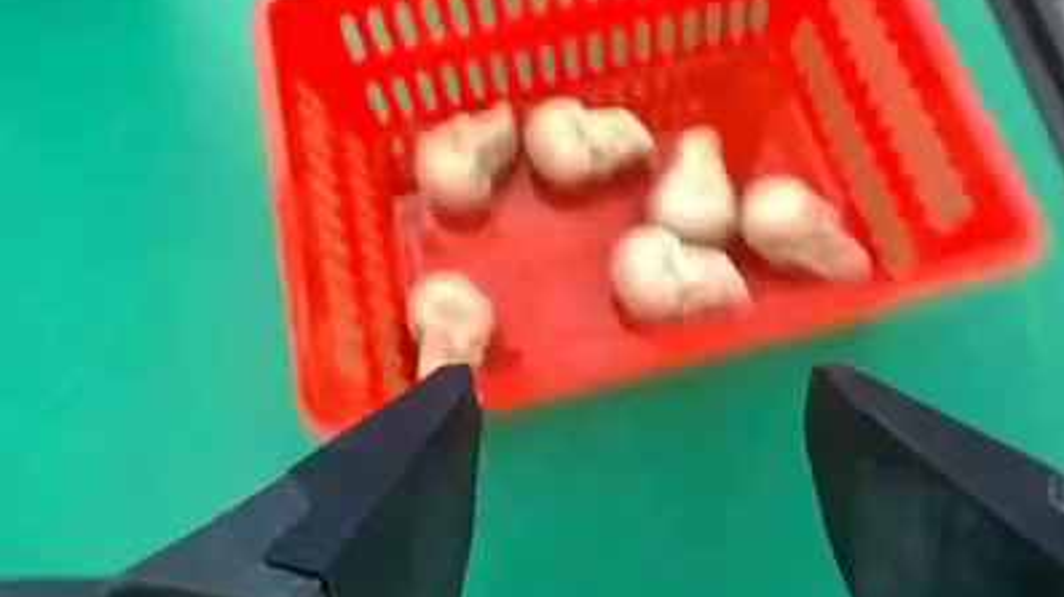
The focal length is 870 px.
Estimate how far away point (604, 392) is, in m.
0.223
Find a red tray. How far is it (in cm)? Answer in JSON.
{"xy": [711, 6], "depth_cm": 23.8}
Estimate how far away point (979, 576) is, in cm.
6.9
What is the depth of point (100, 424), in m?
0.225
